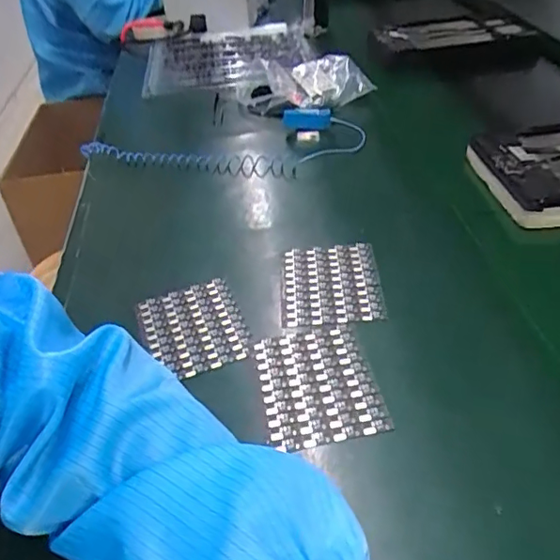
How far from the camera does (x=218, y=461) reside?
25.5 centimetres

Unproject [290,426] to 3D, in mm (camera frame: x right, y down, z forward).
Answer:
(7, 97, 357)

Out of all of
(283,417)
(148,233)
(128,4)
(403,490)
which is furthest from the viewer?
(128,4)

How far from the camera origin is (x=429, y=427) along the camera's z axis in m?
0.389

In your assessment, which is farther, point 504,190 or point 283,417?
point 504,190

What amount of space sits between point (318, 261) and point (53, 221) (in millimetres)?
721

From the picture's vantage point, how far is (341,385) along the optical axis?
0.375 m

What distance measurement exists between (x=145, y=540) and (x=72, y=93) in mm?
1258

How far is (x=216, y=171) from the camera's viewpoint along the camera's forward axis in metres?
0.634

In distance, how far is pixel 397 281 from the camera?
631mm

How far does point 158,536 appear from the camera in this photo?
238 millimetres

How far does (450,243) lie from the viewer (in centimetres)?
56.0

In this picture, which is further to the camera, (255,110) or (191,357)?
(255,110)

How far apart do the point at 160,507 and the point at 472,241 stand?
0.410 metres

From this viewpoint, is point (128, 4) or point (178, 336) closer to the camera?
point (178, 336)

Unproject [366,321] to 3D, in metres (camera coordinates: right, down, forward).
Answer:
(0.067, 0.032, 0.418)

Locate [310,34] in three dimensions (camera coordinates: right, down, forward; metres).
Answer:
(0.054, -0.432, 0.946)

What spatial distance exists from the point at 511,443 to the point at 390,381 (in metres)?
0.089

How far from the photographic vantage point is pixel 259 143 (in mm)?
684

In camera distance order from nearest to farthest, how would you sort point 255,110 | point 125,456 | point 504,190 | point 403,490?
point 125,456, point 403,490, point 504,190, point 255,110

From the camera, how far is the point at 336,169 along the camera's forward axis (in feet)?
2.085

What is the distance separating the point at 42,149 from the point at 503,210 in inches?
47.62

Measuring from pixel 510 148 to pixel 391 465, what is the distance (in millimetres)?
352
